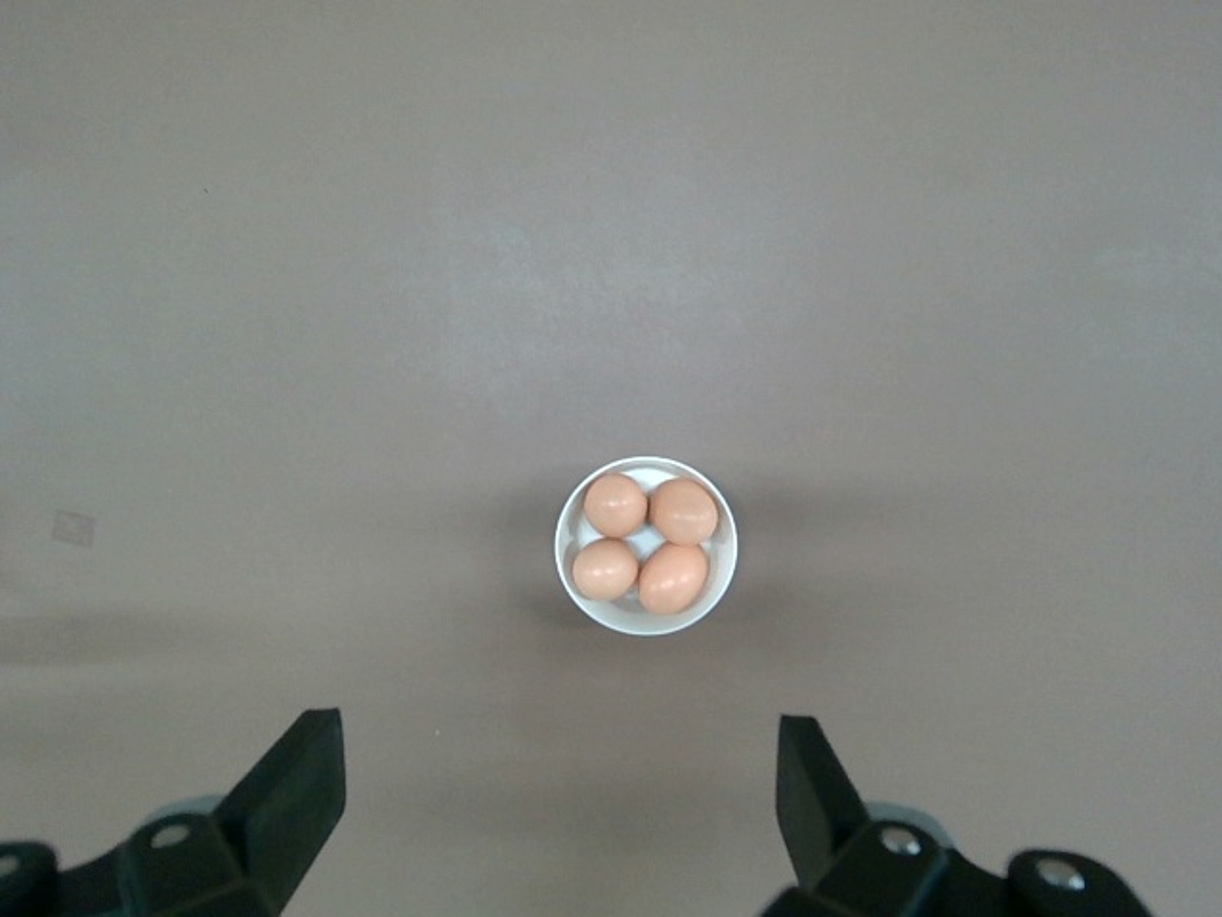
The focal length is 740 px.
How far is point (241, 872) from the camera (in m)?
0.11
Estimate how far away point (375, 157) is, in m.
0.51
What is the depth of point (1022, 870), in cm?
9.7
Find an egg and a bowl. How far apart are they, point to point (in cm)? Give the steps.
Egg: at (676, 572), depth ≈ 48.7 cm
Bowl: at (621, 616), depth ≈ 49.7 cm
Gap in the image plane ≈ 4.8 cm
Depth gap = 49.7 - 48.7 = 1.0 cm
Total distance = √(gap in the image plane² + depth gap²) = √(4.8² + 1.0²) = 4.9 cm
